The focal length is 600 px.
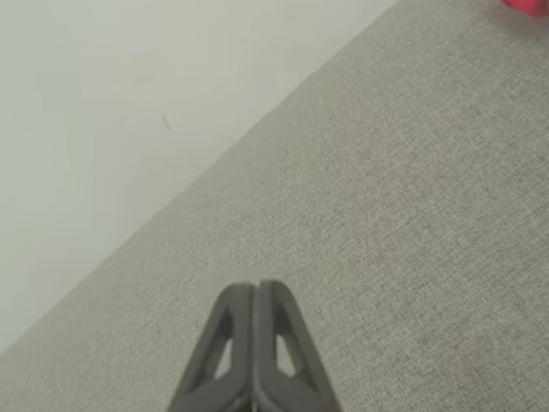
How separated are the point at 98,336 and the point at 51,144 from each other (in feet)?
1.068

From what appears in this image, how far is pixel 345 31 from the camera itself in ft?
1.933

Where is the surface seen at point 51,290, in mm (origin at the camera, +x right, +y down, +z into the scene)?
(-256, 97, 685)

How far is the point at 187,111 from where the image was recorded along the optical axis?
24.10 inches

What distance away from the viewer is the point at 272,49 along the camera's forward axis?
1.950ft

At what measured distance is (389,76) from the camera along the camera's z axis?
1.094 ft

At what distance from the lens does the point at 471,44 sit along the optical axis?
0.984ft

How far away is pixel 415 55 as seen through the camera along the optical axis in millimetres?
330

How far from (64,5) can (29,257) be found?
271 millimetres

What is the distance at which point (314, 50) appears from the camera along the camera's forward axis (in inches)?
23.48

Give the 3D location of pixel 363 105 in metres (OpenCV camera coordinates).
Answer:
(0.046, -0.052, 0.329)

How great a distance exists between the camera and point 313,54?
598mm

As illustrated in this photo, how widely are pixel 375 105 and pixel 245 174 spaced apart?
0.321 ft

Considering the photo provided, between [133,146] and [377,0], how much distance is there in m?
0.270

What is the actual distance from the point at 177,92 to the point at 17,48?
5.80 inches

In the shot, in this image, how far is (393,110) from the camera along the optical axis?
1.006ft

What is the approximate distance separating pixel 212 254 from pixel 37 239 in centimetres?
40.1

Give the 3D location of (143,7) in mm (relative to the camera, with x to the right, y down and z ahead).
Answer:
(-118, -175, 566)
